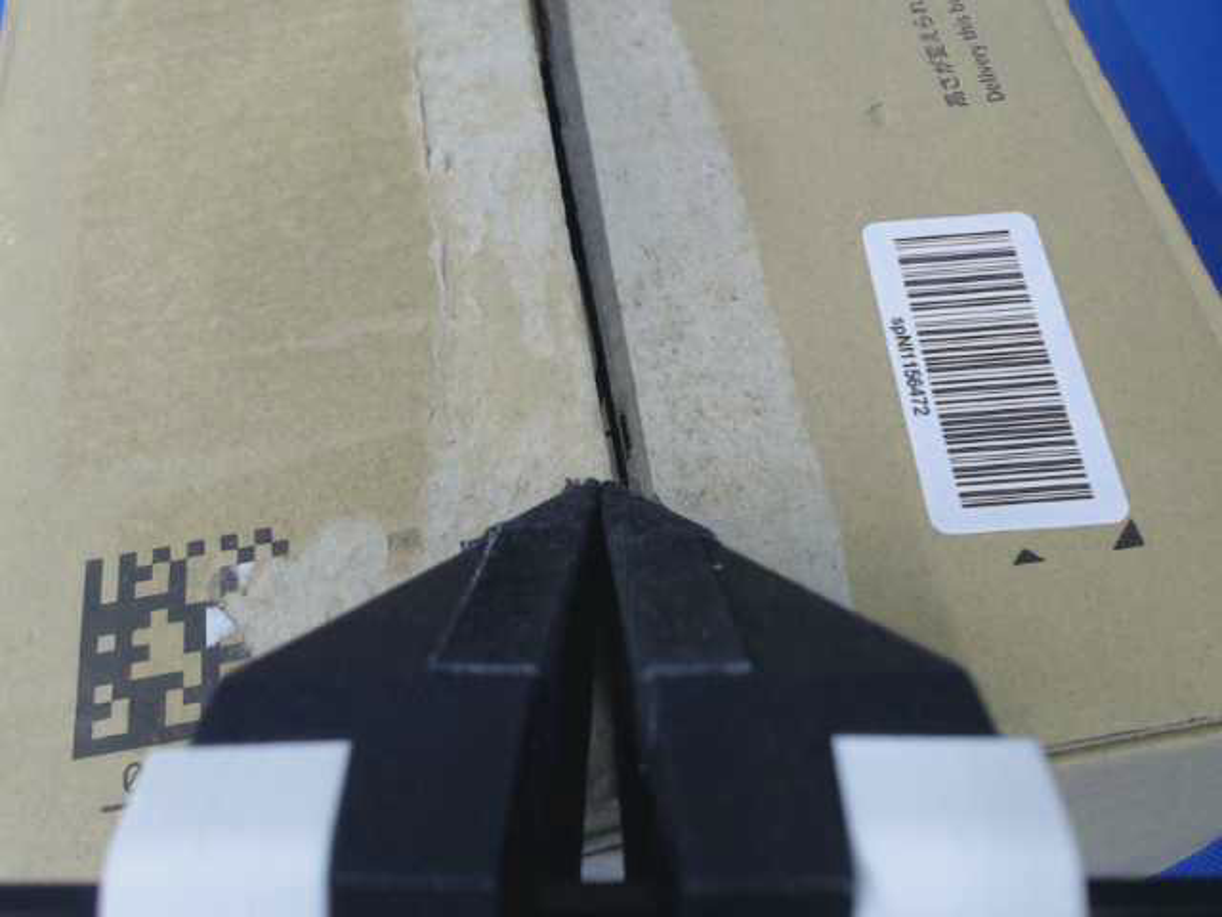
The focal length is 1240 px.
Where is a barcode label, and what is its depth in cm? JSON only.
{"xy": [984, 365], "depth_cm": 18.3}
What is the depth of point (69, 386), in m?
0.193
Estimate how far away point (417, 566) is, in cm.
17.2
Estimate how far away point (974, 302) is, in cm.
18.8
